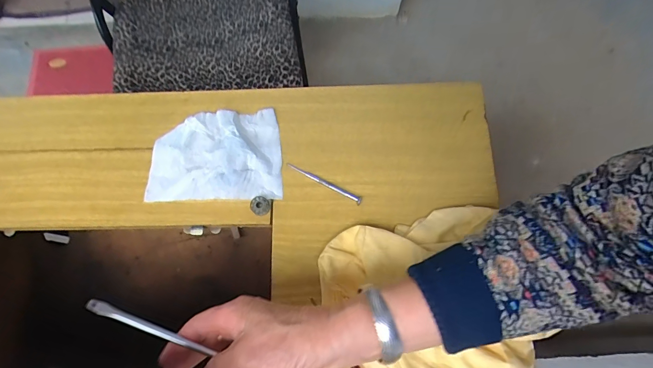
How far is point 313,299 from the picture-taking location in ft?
1.242

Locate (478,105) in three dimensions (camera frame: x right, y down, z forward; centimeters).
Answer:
(18.4, -9.5, 43.4)

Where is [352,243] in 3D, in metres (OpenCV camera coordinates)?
(0.028, 0.063, 0.383)

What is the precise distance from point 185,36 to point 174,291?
1.980 feet

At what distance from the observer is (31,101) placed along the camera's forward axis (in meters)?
0.463

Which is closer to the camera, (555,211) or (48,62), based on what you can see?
(555,211)

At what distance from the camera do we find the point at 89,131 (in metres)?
0.450

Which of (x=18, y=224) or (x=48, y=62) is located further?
(x=48, y=62)

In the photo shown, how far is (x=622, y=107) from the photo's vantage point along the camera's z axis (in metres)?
1.330

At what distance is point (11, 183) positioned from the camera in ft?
1.402

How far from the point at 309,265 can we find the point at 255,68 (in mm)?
554

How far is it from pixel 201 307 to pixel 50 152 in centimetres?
30.8

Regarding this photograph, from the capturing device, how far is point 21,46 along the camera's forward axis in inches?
51.49

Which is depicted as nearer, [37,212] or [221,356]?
[221,356]

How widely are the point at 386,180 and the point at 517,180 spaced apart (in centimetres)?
99.4

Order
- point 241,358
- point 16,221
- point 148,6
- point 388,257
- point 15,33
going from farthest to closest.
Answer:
point 15,33 → point 148,6 → point 16,221 → point 388,257 → point 241,358

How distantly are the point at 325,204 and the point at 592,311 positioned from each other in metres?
0.257

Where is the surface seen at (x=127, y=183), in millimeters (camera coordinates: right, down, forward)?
(-238, -1, 428)

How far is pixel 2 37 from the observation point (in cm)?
128.3

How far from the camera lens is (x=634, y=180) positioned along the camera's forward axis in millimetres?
235

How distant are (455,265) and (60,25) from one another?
62.63 inches

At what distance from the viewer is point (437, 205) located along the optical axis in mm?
403

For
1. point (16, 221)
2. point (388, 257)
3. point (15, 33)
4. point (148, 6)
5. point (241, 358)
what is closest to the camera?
point (241, 358)
